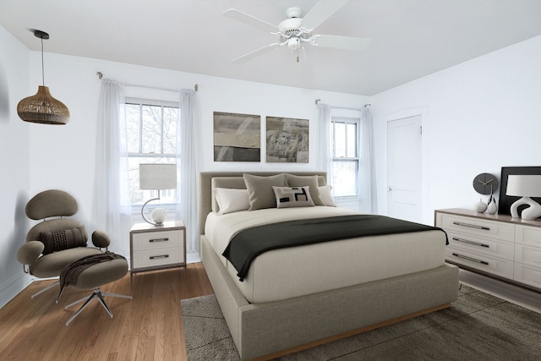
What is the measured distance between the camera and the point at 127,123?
341cm

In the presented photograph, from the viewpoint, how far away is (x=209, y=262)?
2.73 meters

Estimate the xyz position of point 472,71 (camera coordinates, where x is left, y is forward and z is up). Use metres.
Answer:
(-2.56, 3.30, 1.39)

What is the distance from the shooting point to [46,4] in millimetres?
2168

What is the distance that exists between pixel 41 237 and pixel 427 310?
11.8 feet

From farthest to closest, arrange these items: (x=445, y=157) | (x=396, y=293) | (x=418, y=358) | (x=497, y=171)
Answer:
(x=445, y=157) → (x=497, y=171) → (x=396, y=293) → (x=418, y=358)

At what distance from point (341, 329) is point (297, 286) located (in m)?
0.46

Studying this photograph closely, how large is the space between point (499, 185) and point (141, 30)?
427 centimetres

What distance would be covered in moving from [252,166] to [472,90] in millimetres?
3106

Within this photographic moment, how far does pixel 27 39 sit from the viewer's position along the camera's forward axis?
2727 mm

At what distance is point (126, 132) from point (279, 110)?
2.25 m

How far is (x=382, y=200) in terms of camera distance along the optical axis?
481cm

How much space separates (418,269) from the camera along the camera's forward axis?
6.94 ft

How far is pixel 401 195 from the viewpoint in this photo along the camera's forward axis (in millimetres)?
4430

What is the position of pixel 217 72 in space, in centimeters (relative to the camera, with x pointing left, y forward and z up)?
(74, 364, 152)

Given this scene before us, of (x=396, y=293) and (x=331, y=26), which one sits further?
(x=331, y=26)

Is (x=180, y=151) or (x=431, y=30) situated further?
(x=180, y=151)

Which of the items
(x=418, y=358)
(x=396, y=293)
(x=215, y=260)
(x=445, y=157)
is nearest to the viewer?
(x=418, y=358)

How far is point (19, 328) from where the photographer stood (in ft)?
6.63

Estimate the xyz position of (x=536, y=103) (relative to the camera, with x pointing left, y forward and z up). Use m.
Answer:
(-2.82, 2.76, 0.82)

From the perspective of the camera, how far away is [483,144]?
127 inches

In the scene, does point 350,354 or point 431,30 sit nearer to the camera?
point 350,354

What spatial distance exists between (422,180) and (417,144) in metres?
0.58
